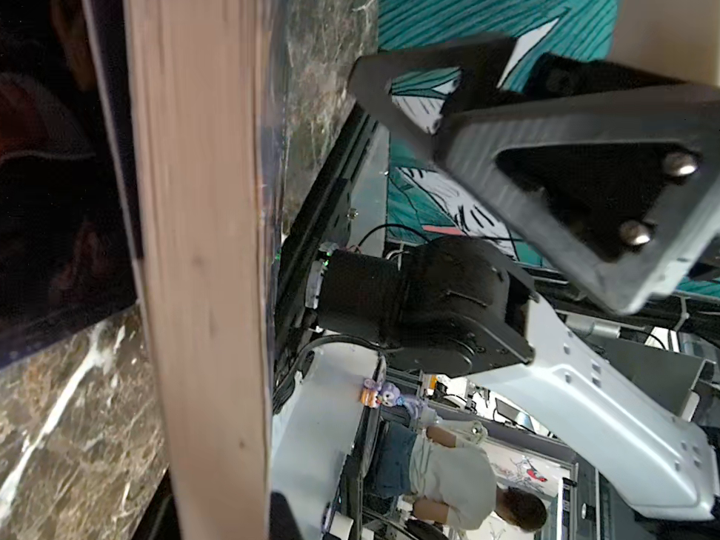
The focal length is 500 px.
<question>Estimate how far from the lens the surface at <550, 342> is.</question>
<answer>roughly 38.0 cm</answer>
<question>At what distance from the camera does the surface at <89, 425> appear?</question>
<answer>roughly 17.3 cm</answer>
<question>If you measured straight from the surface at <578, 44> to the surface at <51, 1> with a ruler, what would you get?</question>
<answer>roughly 56.1 cm</answer>
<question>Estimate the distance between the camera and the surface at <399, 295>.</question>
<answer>roughly 38.3 cm</answer>
